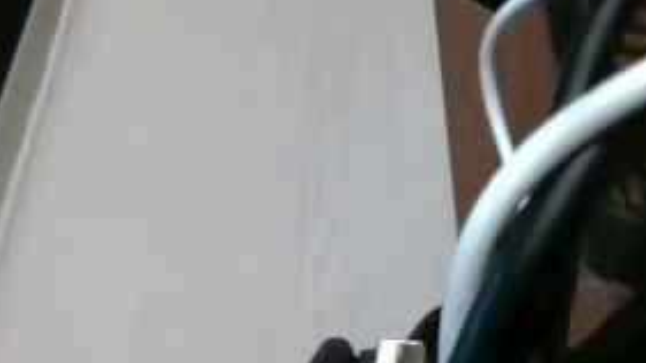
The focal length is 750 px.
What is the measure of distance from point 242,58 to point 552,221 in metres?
0.590

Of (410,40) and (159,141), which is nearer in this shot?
(159,141)

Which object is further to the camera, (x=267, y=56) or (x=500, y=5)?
(x=267, y=56)

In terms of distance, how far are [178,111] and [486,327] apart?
534 mm

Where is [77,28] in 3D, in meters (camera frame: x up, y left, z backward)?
(0.116, 0.183, -0.584)

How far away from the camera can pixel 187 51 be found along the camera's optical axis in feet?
2.051

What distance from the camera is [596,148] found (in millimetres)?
78

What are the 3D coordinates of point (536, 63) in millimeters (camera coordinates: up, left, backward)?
(104, -188, -637)

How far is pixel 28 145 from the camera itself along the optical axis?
528 mm

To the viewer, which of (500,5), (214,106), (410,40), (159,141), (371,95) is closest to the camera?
(500,5)

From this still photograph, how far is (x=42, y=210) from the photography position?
1.671ft

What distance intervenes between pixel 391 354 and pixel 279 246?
1.632ft

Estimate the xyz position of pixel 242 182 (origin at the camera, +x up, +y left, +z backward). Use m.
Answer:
(0.000, 0.060, -0.591)

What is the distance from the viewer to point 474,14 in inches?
29.41

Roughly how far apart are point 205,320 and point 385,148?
0.790 ft

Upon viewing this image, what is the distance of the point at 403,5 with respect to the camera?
0.799 meters

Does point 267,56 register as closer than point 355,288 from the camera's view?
No

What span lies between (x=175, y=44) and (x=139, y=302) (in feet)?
0.721

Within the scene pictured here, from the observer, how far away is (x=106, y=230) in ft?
1.714

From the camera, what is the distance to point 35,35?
57.7 cm

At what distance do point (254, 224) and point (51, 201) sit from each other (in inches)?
5.54

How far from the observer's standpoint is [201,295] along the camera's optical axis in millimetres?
532

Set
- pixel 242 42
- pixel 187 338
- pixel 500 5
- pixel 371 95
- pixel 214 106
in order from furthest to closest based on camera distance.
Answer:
pixel 371 95 > pixel 242 42 > pixel 214 106 > pixel 187 338 > pixel 500 5
